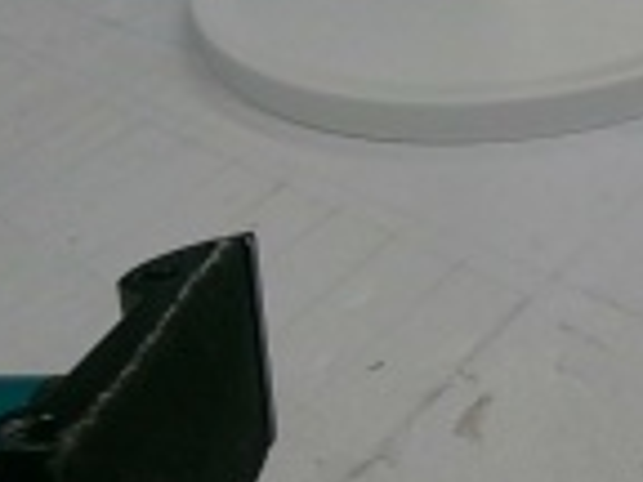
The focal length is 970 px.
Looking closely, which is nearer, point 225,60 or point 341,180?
point 341,180

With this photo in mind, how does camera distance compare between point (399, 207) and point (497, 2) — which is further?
point (497, 2)

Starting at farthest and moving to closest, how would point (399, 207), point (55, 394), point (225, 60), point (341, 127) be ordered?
point (225, 60) > point (341, 127) > point (399, 207) > point (55, 394)

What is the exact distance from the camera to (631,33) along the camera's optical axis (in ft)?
0.820

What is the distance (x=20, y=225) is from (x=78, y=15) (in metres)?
0.119

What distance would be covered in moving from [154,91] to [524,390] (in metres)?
0.165

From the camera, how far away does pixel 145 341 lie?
0.081 meters

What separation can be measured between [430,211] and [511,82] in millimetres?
43

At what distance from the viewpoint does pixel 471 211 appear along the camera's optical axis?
226mm

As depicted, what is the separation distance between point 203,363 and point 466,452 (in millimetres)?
95

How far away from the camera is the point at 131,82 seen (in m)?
0.309

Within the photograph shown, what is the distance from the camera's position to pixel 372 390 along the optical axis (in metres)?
0.190

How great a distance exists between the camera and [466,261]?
212mm

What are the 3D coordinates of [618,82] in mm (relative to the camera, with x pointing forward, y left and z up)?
(235, -74, 40)

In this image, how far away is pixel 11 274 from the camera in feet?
0.806

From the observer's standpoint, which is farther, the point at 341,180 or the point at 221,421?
the point at 341,180

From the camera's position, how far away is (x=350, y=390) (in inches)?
7.54

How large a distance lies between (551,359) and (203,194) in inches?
4.21

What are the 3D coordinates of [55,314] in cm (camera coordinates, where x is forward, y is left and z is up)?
(23.0, 5.7, -1.6)

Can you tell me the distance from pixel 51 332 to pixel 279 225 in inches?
2.14

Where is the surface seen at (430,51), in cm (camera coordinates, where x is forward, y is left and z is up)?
(26.5, -3.0, 5.2)

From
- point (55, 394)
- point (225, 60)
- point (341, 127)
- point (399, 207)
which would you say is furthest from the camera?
point (225, 60)

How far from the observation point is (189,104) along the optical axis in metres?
0.291
